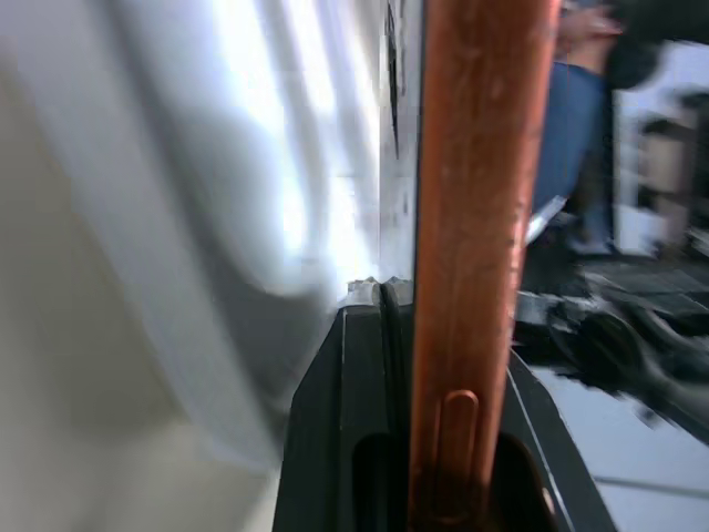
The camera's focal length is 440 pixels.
What's the distance from my viewpoint to point (443, 498) in inches? Just the number.
Answer: 2.2
Estimate how far from the lens point (444, 446) is. Measure in inches. Just the number.
Answer: 2.1
I want to know how far point (363, 413) is from the camera. Measure in inches. Just the number.
Answer: 2.4
Give the depth of point (550, 444) relative to the camera. Measure in inches. Just the number.
Answer: 2.3
Does point (362, 390) fall at a range of less than 1 in from the camera?
Answer: no
Estimate the camera's range to point (332, 374). Measure in inches. Just the number.
Answer: 2.7
Point (363, 413) to point (444, 446), how far in inches? Just the number.
Answer: 0.5
Does point (486, 451) lie beyond 3 in of the camera?
Answer: no
